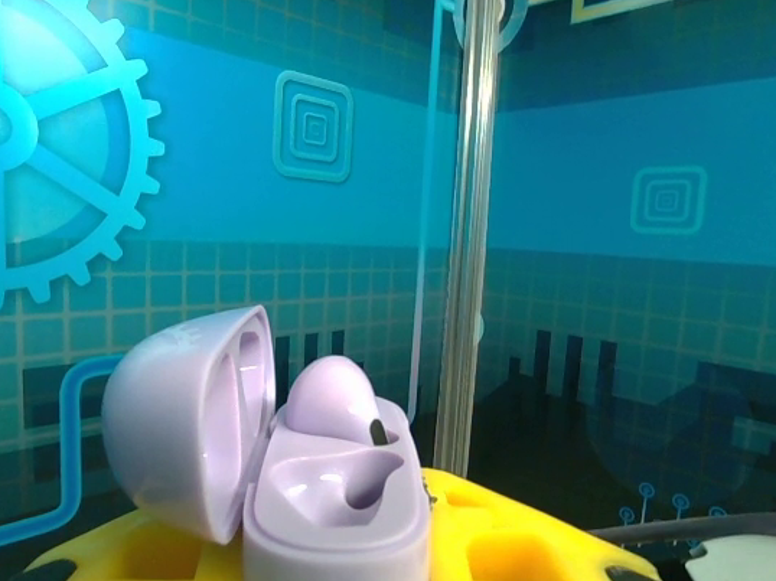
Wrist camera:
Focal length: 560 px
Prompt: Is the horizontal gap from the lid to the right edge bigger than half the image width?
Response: yes

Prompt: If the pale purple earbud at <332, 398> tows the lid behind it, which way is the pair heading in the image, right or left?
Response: right

